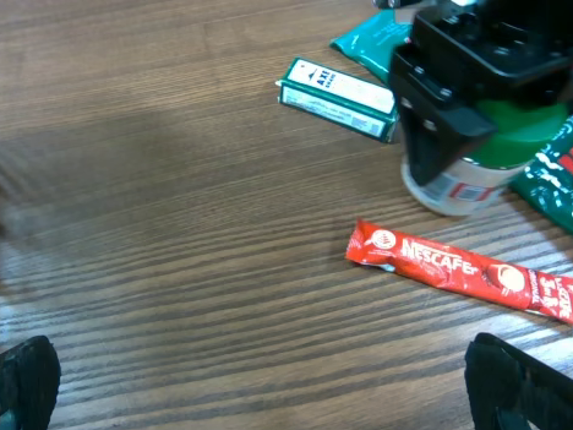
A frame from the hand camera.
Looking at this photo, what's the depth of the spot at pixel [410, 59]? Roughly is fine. 21 cm
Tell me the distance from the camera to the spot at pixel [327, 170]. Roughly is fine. 30 cm
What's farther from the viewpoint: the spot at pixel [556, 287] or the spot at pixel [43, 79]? the spot at pixel [43, 79]
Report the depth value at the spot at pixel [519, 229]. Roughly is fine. 28 cm
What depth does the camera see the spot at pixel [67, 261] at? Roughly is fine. 25 cm
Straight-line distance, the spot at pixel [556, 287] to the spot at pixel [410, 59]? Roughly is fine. 17 cm
